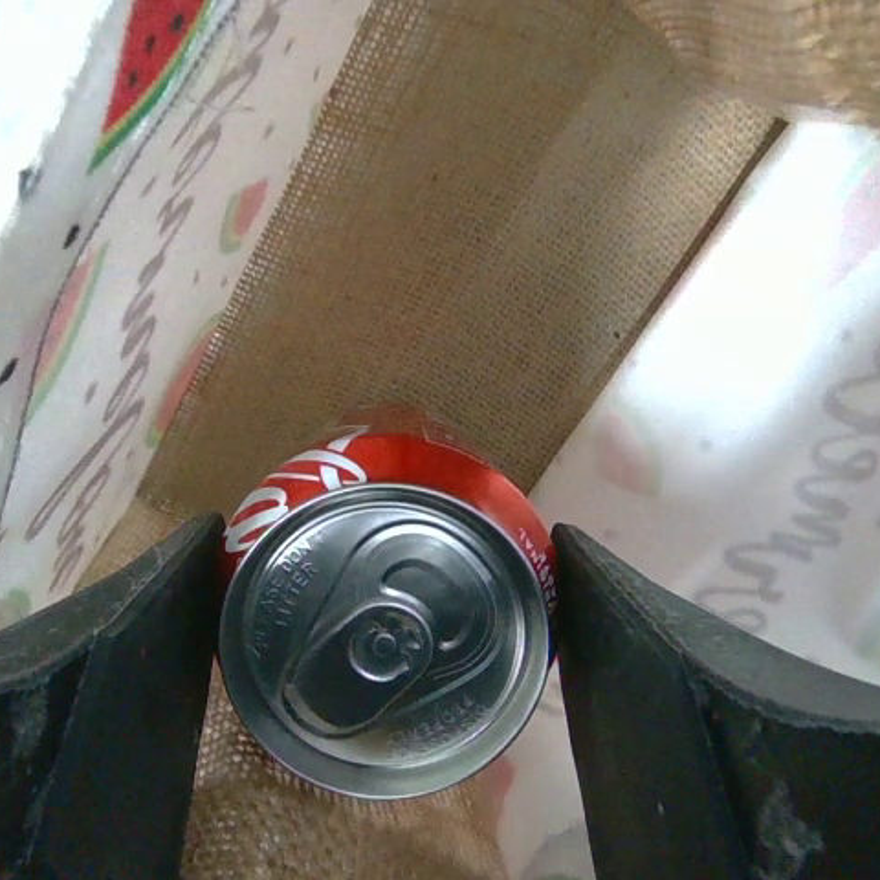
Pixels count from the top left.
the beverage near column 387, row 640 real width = 6.0 cm
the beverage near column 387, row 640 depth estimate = 11.6 cm
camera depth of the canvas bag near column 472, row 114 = 20.7 cm
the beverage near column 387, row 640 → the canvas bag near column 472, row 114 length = 15.8 cm
